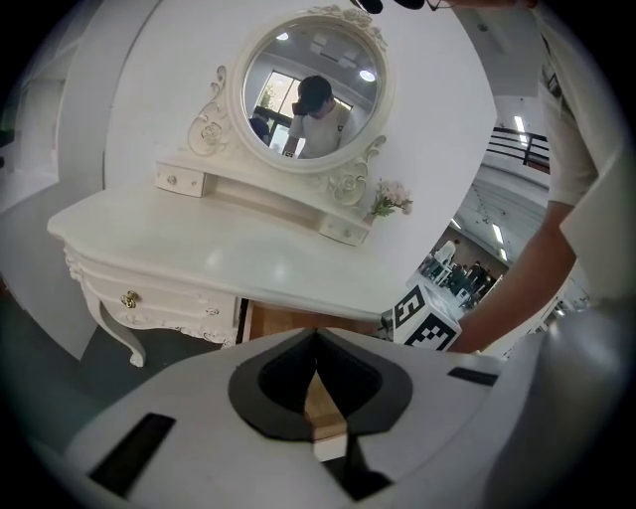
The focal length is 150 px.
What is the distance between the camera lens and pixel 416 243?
80.2cm

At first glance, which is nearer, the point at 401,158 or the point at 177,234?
the point at 177,234

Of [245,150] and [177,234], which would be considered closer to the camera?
[177,234]

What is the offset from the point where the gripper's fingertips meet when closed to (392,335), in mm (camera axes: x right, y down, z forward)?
(102, 63, 80)

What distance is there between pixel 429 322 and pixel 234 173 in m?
0.543

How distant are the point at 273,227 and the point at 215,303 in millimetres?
248

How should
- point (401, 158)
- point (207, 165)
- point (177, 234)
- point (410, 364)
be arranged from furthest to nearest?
point (401, 158)
point (207, 165)
point (177, 234)
point (410, 364)

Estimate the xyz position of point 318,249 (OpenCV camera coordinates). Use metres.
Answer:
(0.005, -0.019, 0.409)

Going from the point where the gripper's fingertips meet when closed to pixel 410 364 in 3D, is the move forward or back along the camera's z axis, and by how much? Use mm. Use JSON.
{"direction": "back", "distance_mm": 55}

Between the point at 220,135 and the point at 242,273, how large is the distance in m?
0.468

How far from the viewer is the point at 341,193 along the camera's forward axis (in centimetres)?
53.6

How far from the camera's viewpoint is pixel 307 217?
56.8cm

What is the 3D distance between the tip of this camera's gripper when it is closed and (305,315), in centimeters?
28.7

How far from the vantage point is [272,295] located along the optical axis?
22.2 cm

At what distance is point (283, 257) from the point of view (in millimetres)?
307

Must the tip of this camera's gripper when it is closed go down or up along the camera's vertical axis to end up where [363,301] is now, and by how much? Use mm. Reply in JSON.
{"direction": "down", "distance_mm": 42}

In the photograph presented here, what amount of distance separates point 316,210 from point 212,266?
38.3cm

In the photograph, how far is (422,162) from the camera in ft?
1.728

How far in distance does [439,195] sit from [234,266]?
3.174 ft

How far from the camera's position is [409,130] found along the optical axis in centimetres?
44.1

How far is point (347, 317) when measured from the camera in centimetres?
26.9

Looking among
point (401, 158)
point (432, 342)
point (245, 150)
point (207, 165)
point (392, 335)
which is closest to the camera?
point (432, 342)

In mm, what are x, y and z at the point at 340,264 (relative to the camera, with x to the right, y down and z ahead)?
(62, 24, 386)

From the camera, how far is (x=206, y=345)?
10.42 inches

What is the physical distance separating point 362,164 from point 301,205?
10.76 inches

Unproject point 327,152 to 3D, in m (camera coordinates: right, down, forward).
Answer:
(0.039, -0.371, 0.475)

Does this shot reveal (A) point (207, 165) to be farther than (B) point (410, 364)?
Yes
